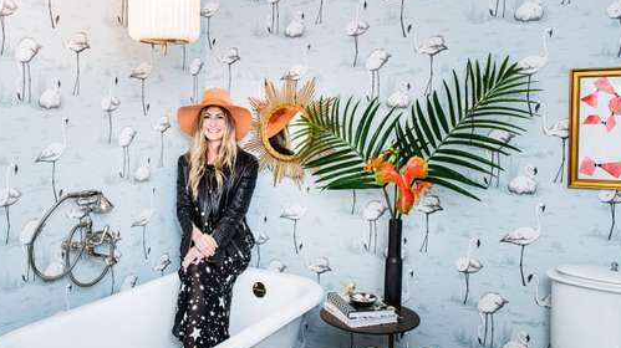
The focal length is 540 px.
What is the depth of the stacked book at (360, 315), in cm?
236.5
